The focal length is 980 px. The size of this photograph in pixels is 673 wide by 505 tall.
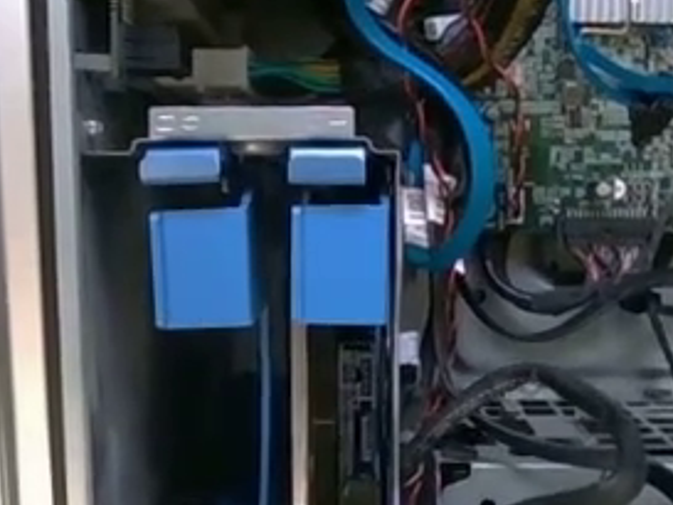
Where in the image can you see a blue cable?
(462, 109)

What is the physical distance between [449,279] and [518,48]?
2.77 inches

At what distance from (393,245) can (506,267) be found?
144 mm

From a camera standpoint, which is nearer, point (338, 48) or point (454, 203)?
point (454, 203)

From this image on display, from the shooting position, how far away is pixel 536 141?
13.56 inches

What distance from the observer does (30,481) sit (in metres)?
0.371

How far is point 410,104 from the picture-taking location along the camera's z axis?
0.948ft

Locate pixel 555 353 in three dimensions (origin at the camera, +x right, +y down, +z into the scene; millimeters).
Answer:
(81, 38, 360)

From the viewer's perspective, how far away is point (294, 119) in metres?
0.213

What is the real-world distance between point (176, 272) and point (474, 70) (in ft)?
0.412

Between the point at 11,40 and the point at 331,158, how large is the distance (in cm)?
20.6

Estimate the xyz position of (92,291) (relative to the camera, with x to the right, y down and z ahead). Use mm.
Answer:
(-55, 9, 220)

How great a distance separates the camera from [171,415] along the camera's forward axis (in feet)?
1.013

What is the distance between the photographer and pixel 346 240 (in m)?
0.213

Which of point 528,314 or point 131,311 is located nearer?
point 131,311

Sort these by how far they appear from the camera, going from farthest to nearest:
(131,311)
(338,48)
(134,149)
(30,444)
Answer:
(30,444), (338,48), (131,311), (134,149)

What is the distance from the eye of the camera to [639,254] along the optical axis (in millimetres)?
343

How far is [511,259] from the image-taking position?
1.159ft
